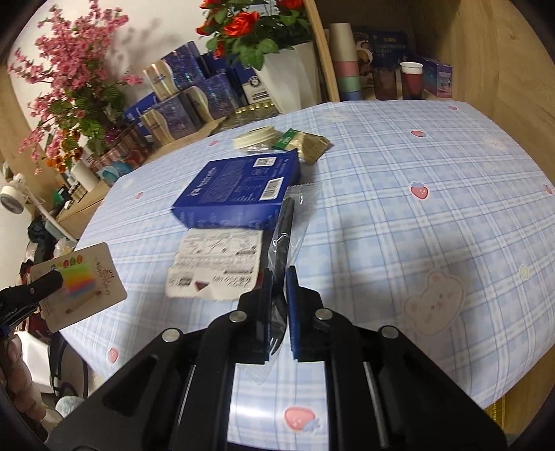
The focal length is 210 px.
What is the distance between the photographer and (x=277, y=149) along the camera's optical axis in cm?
35.0

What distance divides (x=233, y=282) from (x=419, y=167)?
282 mm

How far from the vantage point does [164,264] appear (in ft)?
0.875

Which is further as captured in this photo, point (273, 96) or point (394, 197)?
point (273, 96)

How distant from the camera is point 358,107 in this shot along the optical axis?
409 millimetres

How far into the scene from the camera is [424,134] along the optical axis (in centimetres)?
29.3

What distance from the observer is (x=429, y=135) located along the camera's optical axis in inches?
11.32

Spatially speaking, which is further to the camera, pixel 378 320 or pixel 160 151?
pixel 160 151

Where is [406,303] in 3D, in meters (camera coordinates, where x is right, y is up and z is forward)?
(0.112, -0.070, 0.153)

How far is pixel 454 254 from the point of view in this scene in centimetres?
16.1

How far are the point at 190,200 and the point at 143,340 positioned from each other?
19.1 cm

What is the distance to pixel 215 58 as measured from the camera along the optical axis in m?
0.560

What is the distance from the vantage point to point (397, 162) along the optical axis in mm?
266

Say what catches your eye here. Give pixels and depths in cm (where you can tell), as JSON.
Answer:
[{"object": "clear wrapper", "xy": [286, 229]}, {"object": "green-gold sachet", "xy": [307, 144], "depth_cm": 31.3}, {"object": "white printed leaflet", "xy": [217, 262], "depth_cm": 21.4}]

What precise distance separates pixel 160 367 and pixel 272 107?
0.714 m

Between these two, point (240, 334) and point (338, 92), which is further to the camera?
point (338, 92)

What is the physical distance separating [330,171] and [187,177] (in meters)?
0.287

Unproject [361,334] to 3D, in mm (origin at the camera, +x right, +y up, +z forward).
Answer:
(33, -45, 73)
